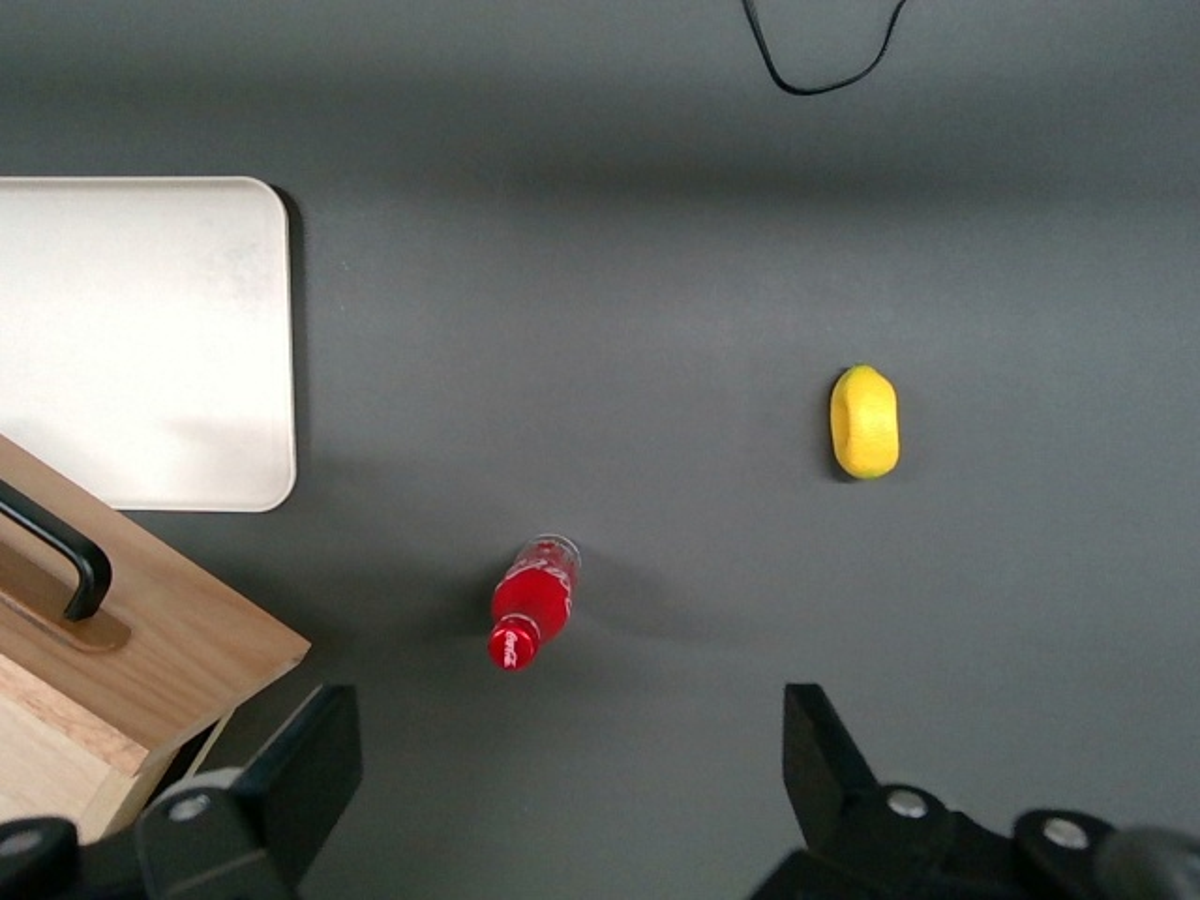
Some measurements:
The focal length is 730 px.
In this photo, of the red bottle and the white tray, the one closer to the camera is the red bottle.
For the yellow lemon, the width is five centimetres.
Relative to the camera, the yellow lemon sits at a depth of fifty-three centimetres.
The red bottle @ (531,604) lies at a distance from the yellow lemon @ (865,420) of about twenty-seven centimetres.
